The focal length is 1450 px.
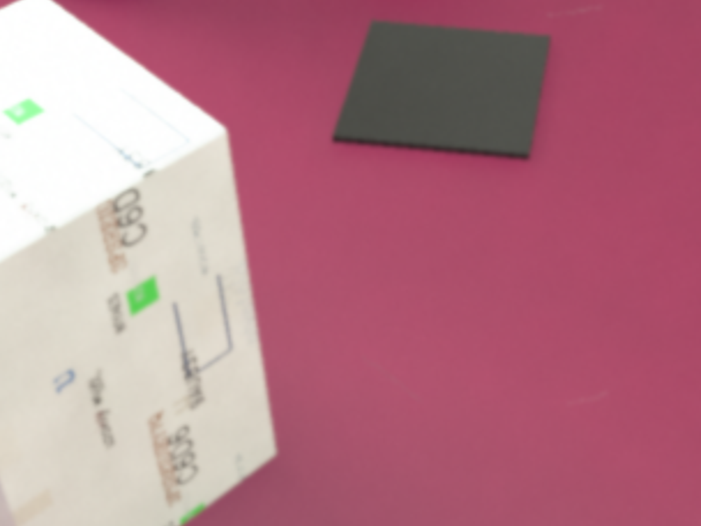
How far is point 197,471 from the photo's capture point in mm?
392

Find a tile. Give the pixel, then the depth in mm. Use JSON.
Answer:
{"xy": [446, 91], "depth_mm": 517}

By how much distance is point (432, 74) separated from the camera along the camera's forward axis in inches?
20.65

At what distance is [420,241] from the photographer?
1.539 feet

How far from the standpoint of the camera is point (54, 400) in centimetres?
33.9

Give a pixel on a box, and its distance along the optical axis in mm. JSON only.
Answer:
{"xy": [38, 289], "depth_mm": 317}

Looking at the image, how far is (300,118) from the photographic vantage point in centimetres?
51.6

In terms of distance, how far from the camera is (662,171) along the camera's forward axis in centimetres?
48.5

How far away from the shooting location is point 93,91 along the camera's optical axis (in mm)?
341

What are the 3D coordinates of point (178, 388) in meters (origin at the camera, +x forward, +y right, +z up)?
(0.368, -0.041, -0.030)

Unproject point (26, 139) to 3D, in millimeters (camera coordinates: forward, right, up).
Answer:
(331, -70, 28)

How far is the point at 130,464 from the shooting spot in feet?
1.217
